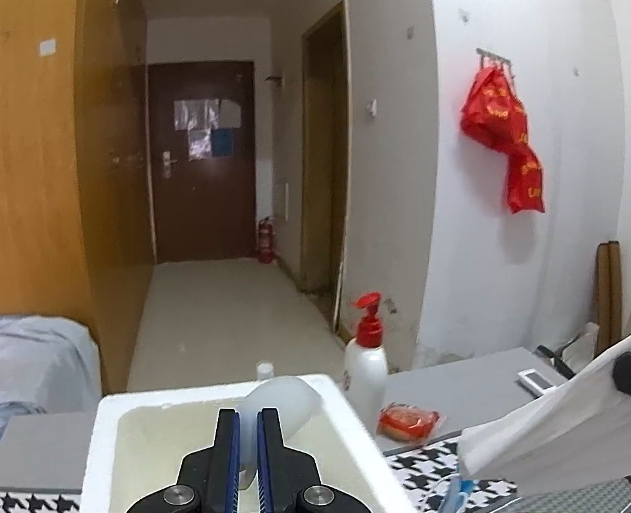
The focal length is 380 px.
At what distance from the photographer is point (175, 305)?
2.668 m

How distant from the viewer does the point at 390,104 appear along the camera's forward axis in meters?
1.643

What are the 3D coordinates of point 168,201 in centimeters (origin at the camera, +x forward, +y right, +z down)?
(353.2, -140.5, -57.4)

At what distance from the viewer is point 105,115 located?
4.969 ft

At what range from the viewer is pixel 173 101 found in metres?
3.316

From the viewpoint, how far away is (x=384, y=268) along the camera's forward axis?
1809mm

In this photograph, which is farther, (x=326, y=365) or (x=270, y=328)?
(x=270, y=328)

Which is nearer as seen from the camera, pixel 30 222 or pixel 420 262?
pixel 30 222

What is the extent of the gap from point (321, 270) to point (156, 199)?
5.865 ft

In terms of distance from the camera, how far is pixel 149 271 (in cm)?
301.8

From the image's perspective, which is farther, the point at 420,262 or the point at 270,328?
the point at 270,328

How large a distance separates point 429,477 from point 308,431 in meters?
0.215

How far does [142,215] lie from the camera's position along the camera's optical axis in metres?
2.923

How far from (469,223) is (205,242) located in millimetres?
2854

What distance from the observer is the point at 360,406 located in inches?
14.40

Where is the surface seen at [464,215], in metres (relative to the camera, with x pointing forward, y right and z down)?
(1.460, 0.602, -0.177)

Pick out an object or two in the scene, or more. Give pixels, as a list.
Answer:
- white cloth (574, 429)

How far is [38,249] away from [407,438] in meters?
1.277
